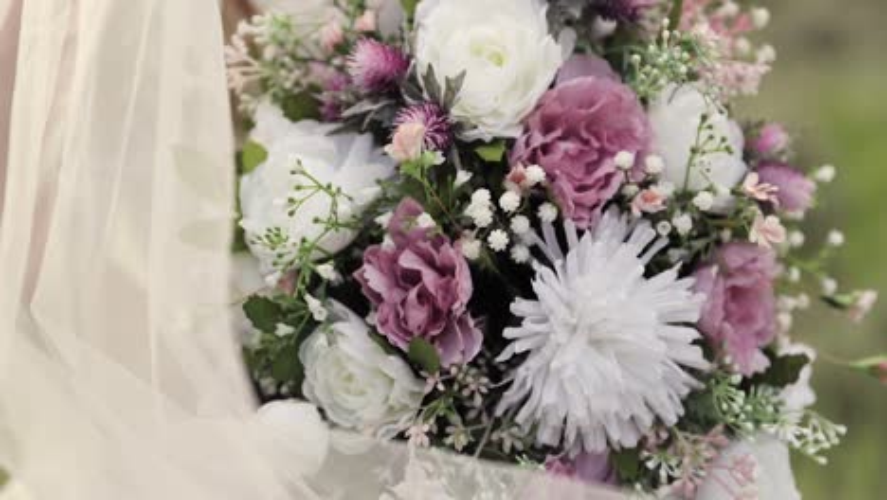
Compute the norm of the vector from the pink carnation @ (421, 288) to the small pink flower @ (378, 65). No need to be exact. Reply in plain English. Best guess: 4in.
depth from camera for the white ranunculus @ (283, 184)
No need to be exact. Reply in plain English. I'd estimate 26in.
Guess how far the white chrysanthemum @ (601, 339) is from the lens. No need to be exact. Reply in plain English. Roughly 25in.
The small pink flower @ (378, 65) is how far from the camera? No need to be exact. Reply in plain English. It's 26in away.
